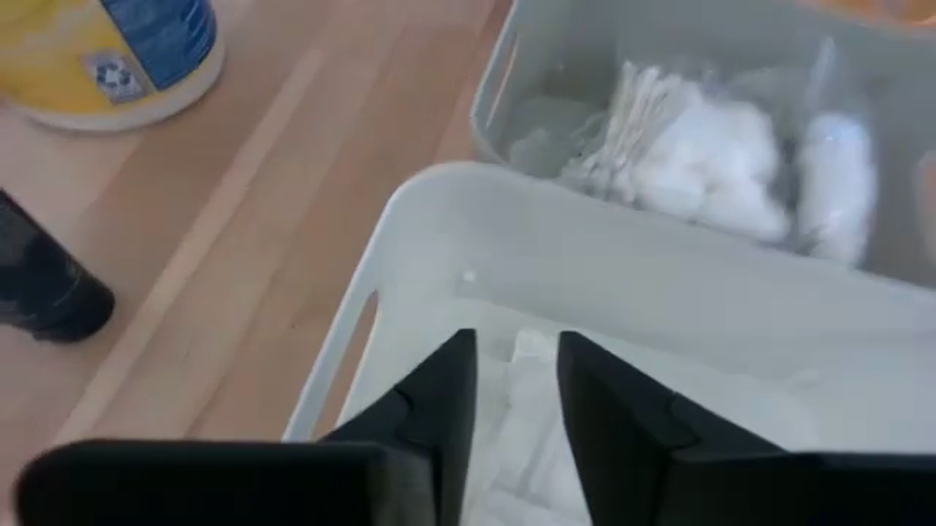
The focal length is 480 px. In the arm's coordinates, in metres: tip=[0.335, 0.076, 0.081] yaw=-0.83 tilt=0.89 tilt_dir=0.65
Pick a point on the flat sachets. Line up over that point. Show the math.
Flat sachets: at (511, 430)
Where the gripper would land: (472, 431)
Gap right in the image ≈ 0.014 m
Gap up in the image ≈ -0.002 m
Image right, in the arm's axes = (cos(yaw), sin(yaw)) = (cos(-0.83), sin(-0.83)) = (0.675, -0.738)
Image up, in the arm's axes = (-sin(yaw), cos(yaw)) = (0.738, 0.675)
Move = gap right × image right + gap up × image up = 0.014 × (0.675, -0.738) + (-0.002) × (0.738, 0.675) = (0.008, -0.012) m
Goal = tip + move = (0.335, 0.076) + (0.008, -0.012) = (0.343, 0.064) m
Length of the move = √(0.008² + (-0.012)²) = 0.014 m
Lined up to begin with (within 0.02 m)? 0.014 < 0.02, so yes
